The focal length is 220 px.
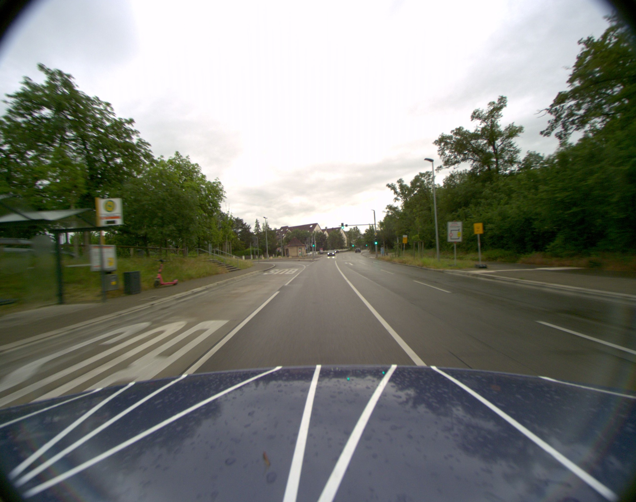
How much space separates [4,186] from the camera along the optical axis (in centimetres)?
1419

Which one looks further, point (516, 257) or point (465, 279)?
point (516, 257)

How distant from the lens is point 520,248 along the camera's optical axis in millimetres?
17632

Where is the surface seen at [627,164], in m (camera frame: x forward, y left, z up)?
(9.30, -12.84, 3.72)

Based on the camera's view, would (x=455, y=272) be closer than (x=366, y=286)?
No

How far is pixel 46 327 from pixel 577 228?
22282 millimetres

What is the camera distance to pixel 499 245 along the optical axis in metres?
19.5

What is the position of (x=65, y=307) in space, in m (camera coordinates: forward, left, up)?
(7.01, 7.97, -1.71)

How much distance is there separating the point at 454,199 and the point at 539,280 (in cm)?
2645

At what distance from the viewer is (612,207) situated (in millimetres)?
9781

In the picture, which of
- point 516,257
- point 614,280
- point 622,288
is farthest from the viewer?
point 516,257

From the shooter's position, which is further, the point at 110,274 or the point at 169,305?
the point at 110,274

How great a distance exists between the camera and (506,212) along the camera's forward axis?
723 inches

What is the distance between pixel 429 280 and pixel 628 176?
885 centimetres

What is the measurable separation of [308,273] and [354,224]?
79.2 feet

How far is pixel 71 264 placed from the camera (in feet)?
28.4

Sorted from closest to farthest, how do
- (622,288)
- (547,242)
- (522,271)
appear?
(622,288)
(522,271)
(547,242)

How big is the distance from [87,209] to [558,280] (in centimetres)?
2348

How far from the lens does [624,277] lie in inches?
376

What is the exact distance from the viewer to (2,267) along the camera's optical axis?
7211 mm

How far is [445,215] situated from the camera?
124 ft

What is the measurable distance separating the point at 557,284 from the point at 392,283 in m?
5.54

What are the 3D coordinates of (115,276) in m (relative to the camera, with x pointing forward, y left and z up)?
(9.32, 8.50, -0.98)
